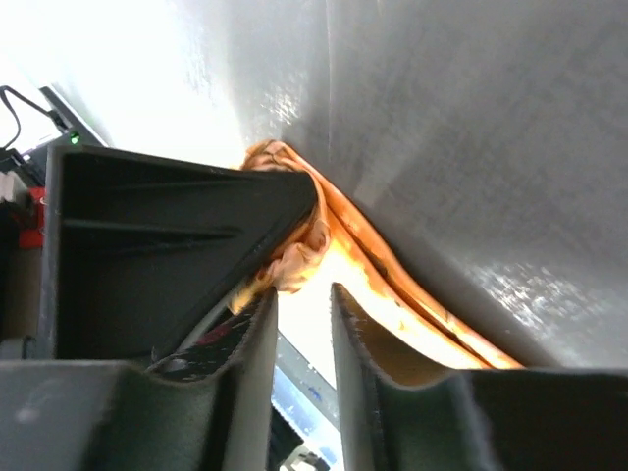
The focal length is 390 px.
**From the camera's viewpoint, is pixel column 112, row 67 closer in than pixel column 474, row 287?**
No

**How far is pixel column 598, row 335 from where the picture was taken (m)? Number only.**
0.092

**Depth estimate for pixel column 315, row 303, please. Answer in m. Number only.**
0.235

**Depth comparison between pixel column 236, row 258 and pixel column 206, row 82: which is farther?**
pixel column 206, row 82

**In this picture, how far from the camera is pixel column 373, row 34 (m)? Number only.**
0.086

**What's the as-the-crow-flies distance from pixel column 112, row 67 to pixel column 598, row 335 (m)? Number only.**
0.280

